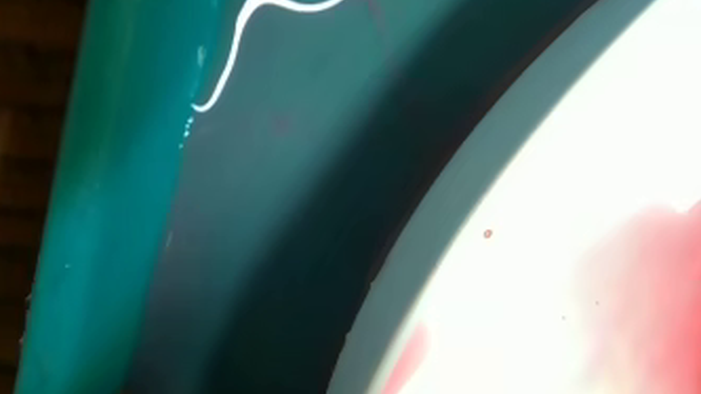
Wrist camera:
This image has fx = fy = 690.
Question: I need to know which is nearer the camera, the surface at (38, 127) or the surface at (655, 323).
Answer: the surface at (38, 127)

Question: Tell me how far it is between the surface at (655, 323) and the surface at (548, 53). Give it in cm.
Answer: about 4.9 cm

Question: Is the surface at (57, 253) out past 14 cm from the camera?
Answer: no

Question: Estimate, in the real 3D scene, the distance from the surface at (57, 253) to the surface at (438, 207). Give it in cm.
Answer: about 4.6 cm

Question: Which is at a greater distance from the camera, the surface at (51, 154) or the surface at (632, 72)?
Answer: the surface at (632, 72)

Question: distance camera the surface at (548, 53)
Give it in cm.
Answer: about 8.6 cm

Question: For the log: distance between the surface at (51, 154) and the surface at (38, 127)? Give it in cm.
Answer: about 0.3 cm

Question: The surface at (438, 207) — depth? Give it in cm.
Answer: about 8.7 cm

